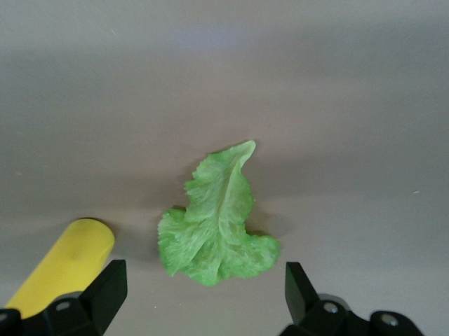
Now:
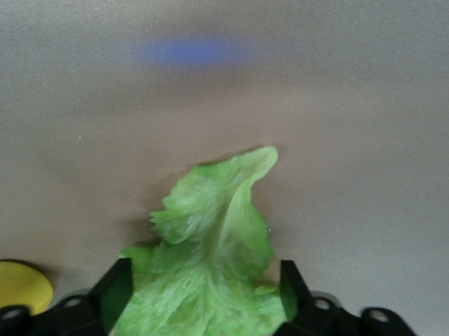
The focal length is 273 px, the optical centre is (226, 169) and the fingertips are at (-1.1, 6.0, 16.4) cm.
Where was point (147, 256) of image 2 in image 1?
[181, 214]
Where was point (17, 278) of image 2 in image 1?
[95, 229]
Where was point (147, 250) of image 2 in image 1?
[181, 210]
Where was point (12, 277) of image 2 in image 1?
[93, 228]
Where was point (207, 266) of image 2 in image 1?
[218, 218]
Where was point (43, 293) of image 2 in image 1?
[108, 241]
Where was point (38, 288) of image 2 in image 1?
[106, 237]
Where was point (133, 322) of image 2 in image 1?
[174, 255]
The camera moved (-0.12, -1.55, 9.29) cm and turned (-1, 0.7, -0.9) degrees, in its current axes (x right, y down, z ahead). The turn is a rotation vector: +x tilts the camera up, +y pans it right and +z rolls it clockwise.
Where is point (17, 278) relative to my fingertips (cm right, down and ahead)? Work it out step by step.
Same point in image 1: (95, 229)
Lens distortion: small
With the camera's turn undone = (95, 229) rotated by (1, -0.7, 0.9) degrees = (90, 222)
Parallax in x = 90 - 17 = 73 px
Pixels from centre = 90 - 226 = -136 px
Depth = (focal length * move right - pixels from centre * move ahead) / parallax = (273 * (-0.12) - (-136) * 9.29) / 73 = (-32.76 - (-1263.44)) / 73 = 1230.68 / 73 = 16.9 cm
Right of the camera ~ -13.1 cm
Down from the camera ~ 6.8 cm
From the fingertips = (right, down, depth) - fingertips = (-13.1, 6.8, 16.9) - (-1.1, 6.0, 16.4) = (-12.0, 0.8, 0.5) cm
Would closing now pinch that exact spot? no
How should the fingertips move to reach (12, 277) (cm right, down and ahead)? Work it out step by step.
Same point in image 1: (93, 228)
Lens distortion: small
With the camera's turn undone = (93, 228) rotated by (1, -0.7, 0.9) degrees = (88, 221)
Parallax in x = 88 - 12 = 76 px
Pixels from centre = 88 - 226 = -138 px
Depth = (focal length * move right - pixels from centre * move ahead) / parallax = (273 * (-0.12) - (-138) * 9.29) / 76 = (-32.76 - (-1282.02)) / 76 = 1249.26 / 76 = 16.4 cm
Right of the camera ~ -13.0 cm
Down from the camera ~ 6.6 cm
From the fingertips = (right, down, depth) - fingertips = (-13.0, 6.6, 16.4) - (-1.1, 6.0, 16.4) = (-11.9, 0.6, 0.0) cm
Would closing now pinch that exact spot? no
